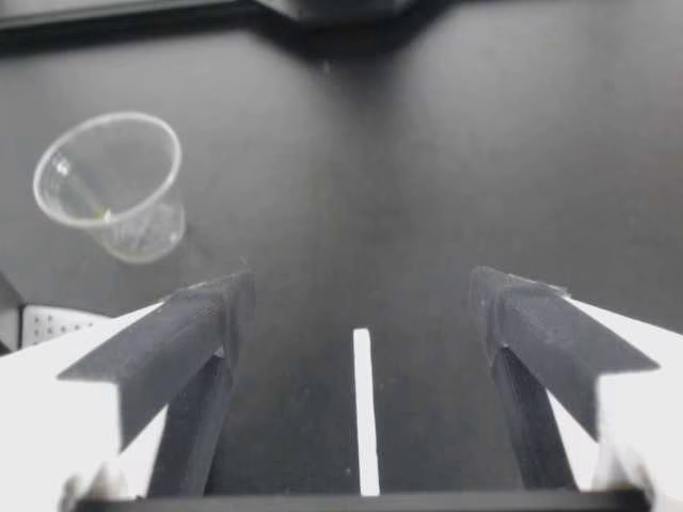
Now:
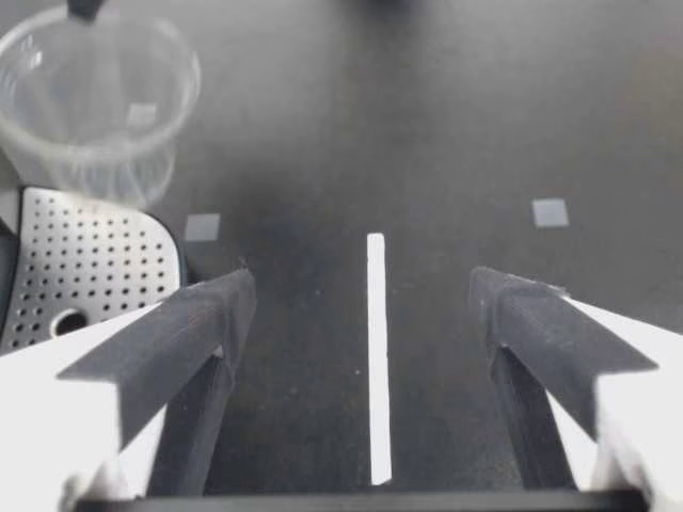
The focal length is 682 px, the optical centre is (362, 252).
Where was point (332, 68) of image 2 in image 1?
[316, 168]
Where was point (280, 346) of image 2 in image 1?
[273, 451]
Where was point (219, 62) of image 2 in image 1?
[208, 167]
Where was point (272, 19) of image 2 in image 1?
[257, 122]
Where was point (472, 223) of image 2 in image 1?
[455, 317]
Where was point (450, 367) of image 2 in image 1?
[440, 466]
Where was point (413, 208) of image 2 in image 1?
[398, 305]
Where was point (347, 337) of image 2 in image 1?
[338, 440]
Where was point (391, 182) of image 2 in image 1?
[375, 280]
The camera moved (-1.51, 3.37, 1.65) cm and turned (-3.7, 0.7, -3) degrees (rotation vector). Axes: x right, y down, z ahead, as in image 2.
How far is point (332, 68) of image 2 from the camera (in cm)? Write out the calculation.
Same point in image 1: (316, 168)
Lens distortion: small
With the camera's turn undone = (316, 168) rotated by (3.7, -0.7, 3) degrees = (313, 120)
Parallax in y = 120 - 68 = 52 px
Pixels from centre = 120 - 252 = -132 px
Depth = (focal length * move down - pixels from centre * move ahead) / parallax = (682 * 3.37 - (-132) * 1.65) / 52 = (2298.34 - (-217.8)) / 52 = 2516.14 / 52 = 48.4 cm
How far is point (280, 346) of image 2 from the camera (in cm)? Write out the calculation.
Same point in image 1: (273, 451)
Lens distortion: small
With the camera's turn undone = (273, 451) rotated by (3.7, -0.7, 3) degrees = (257, 399)
Parallax in y = 399 - 346 = 53 px
Pixels from centre = 399 - 252 = 147 px
Depth = (focal length * move down - pixels from centre * move ahead) / parallax = (682 * 3.37 - 147 * 1.65) / 53 = (2298.34 - 242.55) / 53 = 2055.79 / 53 = 38.8 cm
